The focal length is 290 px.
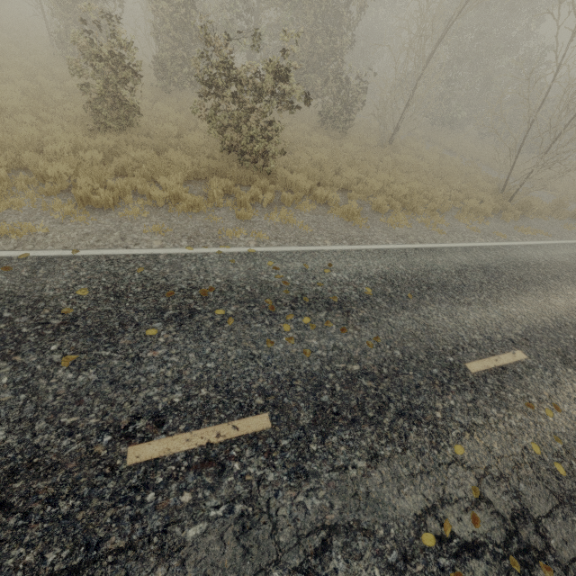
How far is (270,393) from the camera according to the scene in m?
3.70

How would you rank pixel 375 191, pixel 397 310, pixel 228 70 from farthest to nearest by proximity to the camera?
pixel 375 191 > pixel 228 70 > pixel 397 310

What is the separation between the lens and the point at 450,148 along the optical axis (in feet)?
72.0

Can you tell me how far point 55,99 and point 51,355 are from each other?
36.1ft

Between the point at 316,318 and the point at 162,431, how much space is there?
9.11ft

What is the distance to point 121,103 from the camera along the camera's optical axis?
8.34 metres

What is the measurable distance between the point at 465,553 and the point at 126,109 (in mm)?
11726

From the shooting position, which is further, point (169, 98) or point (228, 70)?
point (169, 98)

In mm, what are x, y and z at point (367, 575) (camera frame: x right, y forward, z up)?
(726, 2625, -2621)

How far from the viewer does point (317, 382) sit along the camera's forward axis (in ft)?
13.0

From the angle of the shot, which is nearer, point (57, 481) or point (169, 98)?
point (57, 481)

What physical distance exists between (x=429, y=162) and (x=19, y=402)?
1815 centimetres

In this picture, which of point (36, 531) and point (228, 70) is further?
point (228, 70)

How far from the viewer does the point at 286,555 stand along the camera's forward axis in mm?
2600

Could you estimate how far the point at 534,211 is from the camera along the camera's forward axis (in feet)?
41.8

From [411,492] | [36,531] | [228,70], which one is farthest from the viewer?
[228,70]

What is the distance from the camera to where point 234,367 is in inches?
153

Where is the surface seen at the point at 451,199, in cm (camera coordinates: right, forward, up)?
(685, 1207, 372)

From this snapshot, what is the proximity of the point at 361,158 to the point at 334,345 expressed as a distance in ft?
39.2

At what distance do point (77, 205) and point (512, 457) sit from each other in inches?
351

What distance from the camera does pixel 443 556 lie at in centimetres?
285

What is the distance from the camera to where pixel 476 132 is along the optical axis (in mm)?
30250

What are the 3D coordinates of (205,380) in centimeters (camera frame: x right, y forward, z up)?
(-105, 366, -117)
